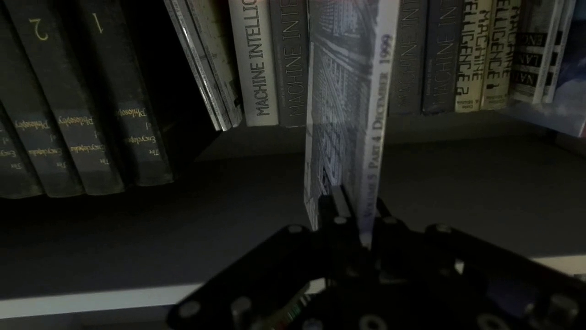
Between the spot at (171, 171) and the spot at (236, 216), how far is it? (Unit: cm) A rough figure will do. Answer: 10
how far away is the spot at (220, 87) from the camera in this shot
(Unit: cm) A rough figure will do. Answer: 33
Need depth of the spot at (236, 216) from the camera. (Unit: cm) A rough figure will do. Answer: 39
